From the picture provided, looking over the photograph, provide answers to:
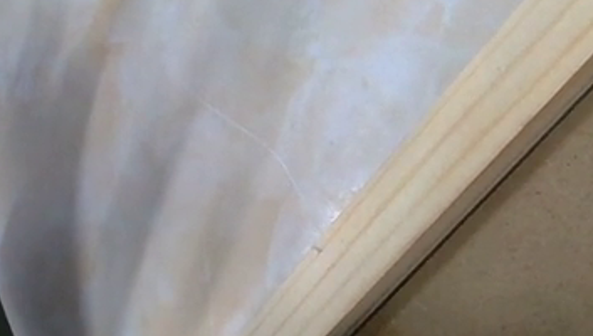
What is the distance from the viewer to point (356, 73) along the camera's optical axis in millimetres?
161

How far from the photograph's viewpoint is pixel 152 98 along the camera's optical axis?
7.66 inches

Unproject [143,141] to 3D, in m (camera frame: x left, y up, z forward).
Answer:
(0.041, 0.007, 0.196)

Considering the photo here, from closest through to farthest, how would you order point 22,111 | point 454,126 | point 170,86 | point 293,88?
point 454,126
point 293,88
point 170,86
point 22,111

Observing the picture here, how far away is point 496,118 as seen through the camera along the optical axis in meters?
0.13

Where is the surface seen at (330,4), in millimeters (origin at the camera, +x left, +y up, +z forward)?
(-6, 35, 166)

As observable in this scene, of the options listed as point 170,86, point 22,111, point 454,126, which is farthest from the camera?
point 22,111

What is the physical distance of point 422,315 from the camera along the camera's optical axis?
0.14 m

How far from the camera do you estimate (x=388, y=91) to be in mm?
157

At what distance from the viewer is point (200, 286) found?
0.18m

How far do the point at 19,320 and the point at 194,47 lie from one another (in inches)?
4.29

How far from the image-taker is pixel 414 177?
134 millimetres

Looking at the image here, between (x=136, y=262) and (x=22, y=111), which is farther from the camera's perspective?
(x=22, y=111)

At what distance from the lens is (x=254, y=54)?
17.6 centimetres

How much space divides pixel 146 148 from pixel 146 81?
18 millimetres

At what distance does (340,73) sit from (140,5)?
2.62 inches

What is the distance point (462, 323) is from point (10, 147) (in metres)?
0.16

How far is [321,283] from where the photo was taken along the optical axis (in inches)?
5.60

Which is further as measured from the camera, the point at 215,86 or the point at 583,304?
the point at 215,86

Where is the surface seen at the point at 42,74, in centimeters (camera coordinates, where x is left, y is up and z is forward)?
(7.9, 3.0, 22.3)

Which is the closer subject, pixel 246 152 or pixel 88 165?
pixel 246 152

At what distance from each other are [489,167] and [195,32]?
8.7 cm

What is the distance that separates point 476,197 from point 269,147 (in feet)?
0.17
